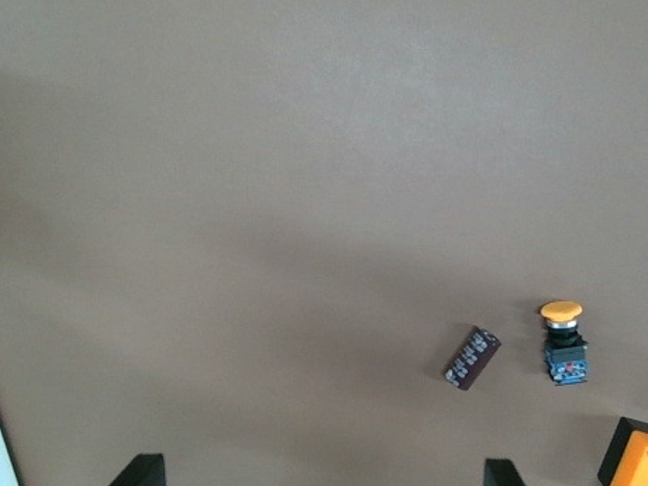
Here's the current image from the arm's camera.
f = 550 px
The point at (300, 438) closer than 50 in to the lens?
Yes.
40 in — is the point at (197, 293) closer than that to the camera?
Yes.
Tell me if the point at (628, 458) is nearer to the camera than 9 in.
No.
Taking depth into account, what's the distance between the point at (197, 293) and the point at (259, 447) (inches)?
7.3 in.
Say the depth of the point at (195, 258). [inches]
22.9 in.
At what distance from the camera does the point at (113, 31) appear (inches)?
22.1 in.
